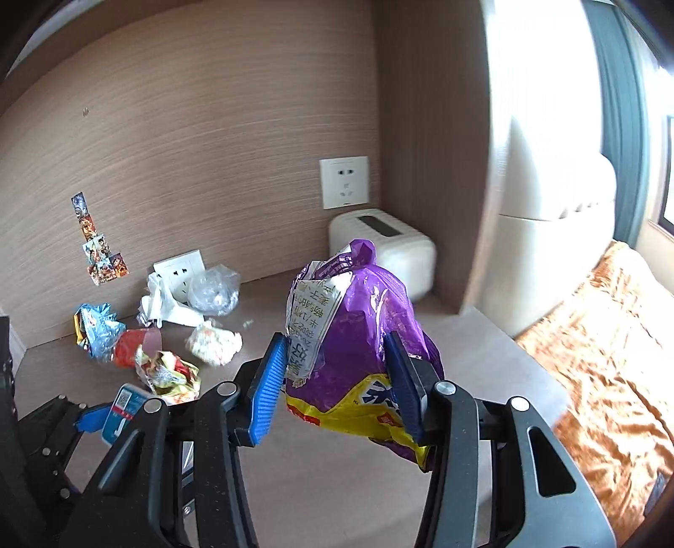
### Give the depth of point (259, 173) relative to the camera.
~35.5 centimetres

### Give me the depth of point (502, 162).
~22.9 centimetres

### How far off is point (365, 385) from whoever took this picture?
~10.6 centimetres

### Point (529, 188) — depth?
~38.5 centimetres

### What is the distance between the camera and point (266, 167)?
~35.5 centimetres

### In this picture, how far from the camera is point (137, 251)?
~32.6 centimetres

